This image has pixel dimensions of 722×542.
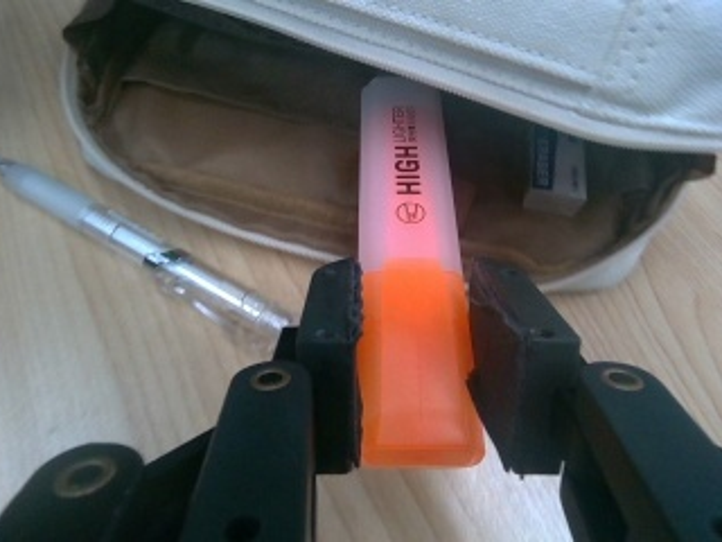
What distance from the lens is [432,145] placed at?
0.388 ft

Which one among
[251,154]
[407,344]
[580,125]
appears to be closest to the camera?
[407,344]

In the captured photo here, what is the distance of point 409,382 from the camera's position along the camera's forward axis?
8.1cm

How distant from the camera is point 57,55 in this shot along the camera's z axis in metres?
0.22

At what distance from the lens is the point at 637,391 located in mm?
64

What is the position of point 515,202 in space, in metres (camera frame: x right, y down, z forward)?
(0.054, -0.024, 0.169)

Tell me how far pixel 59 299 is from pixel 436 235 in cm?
13.9

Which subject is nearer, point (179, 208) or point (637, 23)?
point (637, 23)

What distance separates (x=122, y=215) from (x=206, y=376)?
0.223ft

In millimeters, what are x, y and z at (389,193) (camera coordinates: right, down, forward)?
(6, -16, 104)

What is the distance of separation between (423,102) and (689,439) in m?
0.10

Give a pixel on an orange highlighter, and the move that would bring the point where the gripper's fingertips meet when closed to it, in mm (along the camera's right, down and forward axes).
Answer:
(407, 226), offset (-2, -15, -14)

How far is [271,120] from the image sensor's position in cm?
19.2

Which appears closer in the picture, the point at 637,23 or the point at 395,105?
the point at 637,23

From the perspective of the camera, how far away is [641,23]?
9.9cm

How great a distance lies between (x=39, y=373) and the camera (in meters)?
0.16

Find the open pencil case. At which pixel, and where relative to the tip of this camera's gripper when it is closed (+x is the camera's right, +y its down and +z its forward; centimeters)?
(490,168), offset (3.5, -4.3, 6.2)

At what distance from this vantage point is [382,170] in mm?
110

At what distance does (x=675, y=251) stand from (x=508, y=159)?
6.6 centimetres

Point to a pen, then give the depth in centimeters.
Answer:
(131, 242), 16.9 centimeters
